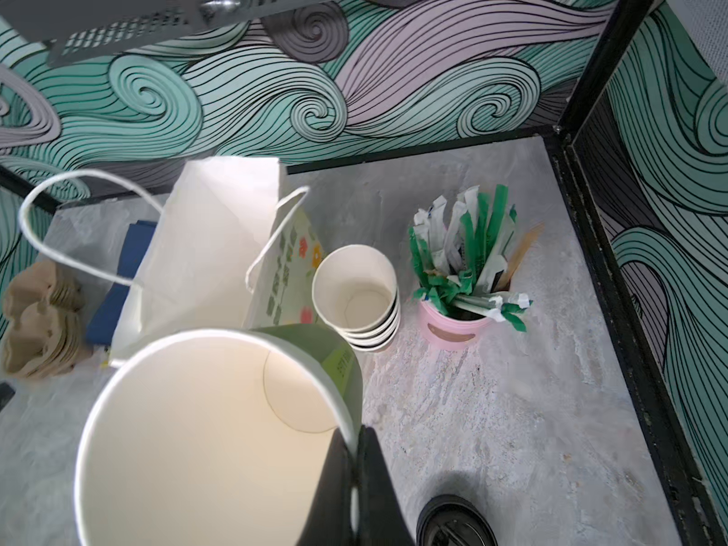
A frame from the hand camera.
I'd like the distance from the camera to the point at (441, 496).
40.3 centimetres.

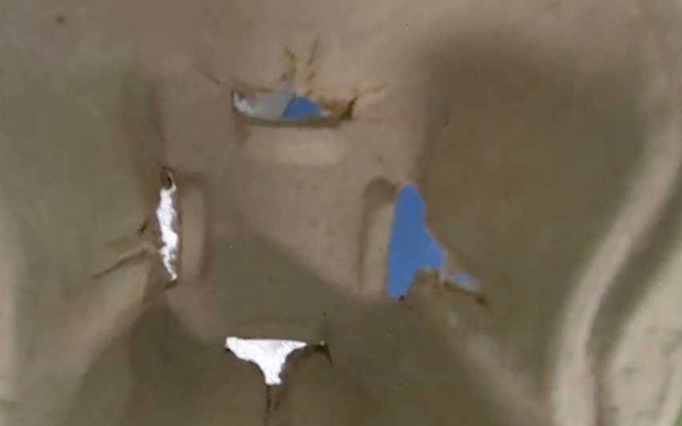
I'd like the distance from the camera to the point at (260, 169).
10.3 centimetres.

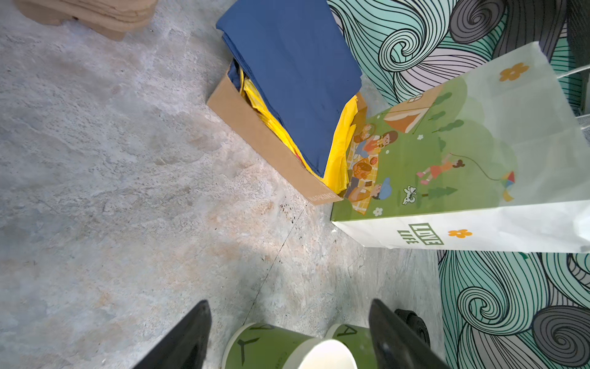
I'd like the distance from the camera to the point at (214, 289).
21.5 centimetres.

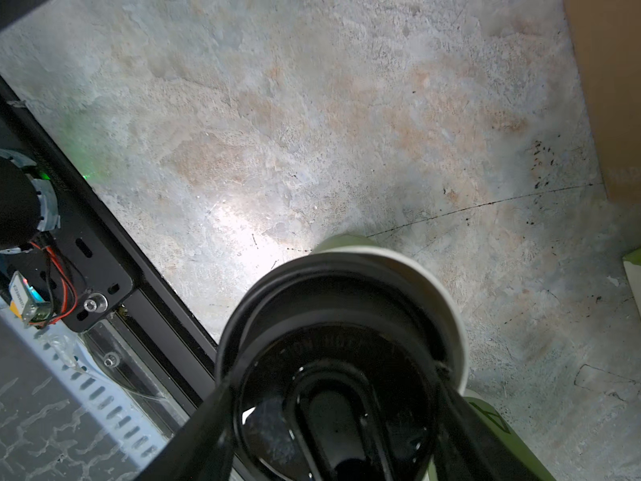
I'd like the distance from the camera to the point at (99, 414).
24.6 centimetres.

